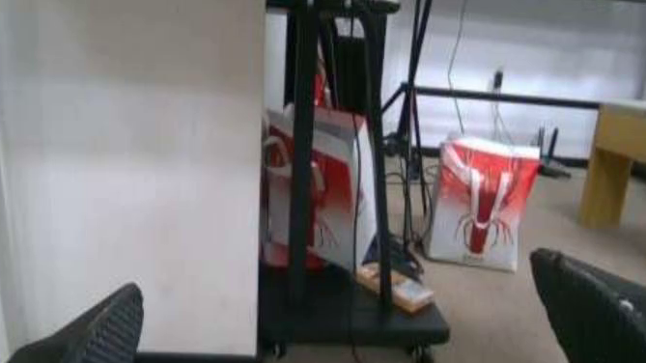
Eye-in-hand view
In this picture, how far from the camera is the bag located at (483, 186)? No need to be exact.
In this image, the depth of the bag located at (483, 186) is roughly 145 centimeters.

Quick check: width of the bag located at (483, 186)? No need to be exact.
The bag located at (483, 186) is roughly 28 centimeters across.

